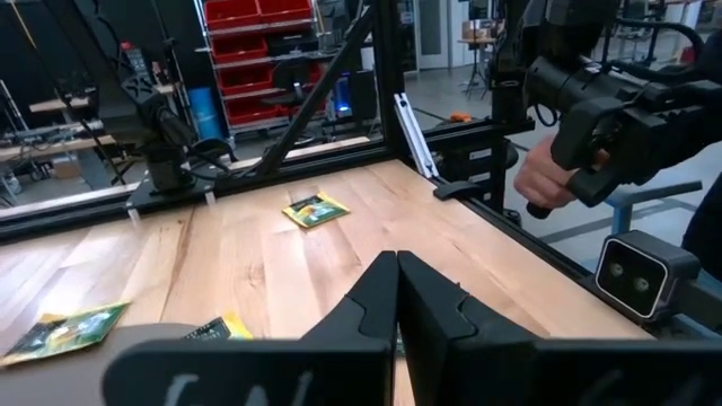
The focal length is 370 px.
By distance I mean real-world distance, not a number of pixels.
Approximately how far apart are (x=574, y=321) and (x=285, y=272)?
0.247 m

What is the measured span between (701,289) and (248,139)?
3963mm

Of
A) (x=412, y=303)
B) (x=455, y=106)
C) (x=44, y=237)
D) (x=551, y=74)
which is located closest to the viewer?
(x=412, y=303)

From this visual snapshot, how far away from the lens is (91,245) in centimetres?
46.1

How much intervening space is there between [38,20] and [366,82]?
9.584 feet

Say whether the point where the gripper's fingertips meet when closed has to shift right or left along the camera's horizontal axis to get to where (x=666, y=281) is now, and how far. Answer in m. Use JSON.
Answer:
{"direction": "right", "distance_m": 0.175}

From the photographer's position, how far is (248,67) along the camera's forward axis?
3.578 meters

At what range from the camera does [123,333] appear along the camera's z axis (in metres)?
0.301

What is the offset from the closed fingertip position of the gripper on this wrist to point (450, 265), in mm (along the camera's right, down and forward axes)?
(69, 35, 225)

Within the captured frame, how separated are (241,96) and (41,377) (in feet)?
11.995

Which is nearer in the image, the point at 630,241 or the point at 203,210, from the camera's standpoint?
the point at 630,241

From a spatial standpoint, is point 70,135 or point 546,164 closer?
point 546,164

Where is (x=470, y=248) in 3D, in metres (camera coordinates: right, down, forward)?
(0.104, 0.041, 0.356)

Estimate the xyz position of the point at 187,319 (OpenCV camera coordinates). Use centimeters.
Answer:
(-15.0, 9.6, 30.8)

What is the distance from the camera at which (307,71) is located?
3.517 m

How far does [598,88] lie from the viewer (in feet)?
0.972

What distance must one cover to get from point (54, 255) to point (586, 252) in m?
1.877

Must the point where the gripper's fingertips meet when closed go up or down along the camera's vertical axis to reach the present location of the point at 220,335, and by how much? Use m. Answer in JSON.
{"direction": "down", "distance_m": 0.079}

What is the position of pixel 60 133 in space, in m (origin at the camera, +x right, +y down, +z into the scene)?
(-1.353, -0.324, 1.611)

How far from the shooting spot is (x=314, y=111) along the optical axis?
0.565m

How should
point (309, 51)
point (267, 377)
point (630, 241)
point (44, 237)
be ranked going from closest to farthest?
point (267, 377) → point (630, 241) → point (44, 237) → point (309, 51)

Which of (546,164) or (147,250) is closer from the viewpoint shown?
(546,164)

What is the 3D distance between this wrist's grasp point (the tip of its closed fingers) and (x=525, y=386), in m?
0.073

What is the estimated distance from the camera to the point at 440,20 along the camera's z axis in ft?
15.771

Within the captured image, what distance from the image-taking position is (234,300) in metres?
0.325

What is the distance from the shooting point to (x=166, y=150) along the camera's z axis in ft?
1.699

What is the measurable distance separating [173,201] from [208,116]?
12.208ft
